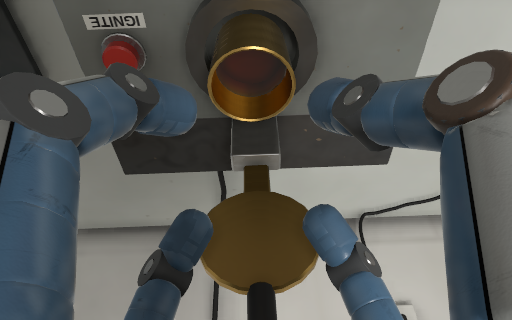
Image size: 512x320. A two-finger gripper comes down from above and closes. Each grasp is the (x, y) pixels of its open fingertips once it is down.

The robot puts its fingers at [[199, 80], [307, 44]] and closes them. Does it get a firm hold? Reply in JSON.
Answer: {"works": true}

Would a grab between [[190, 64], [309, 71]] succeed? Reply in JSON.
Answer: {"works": true}

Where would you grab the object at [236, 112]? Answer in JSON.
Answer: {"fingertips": [[198, 54], [302, 51]]}

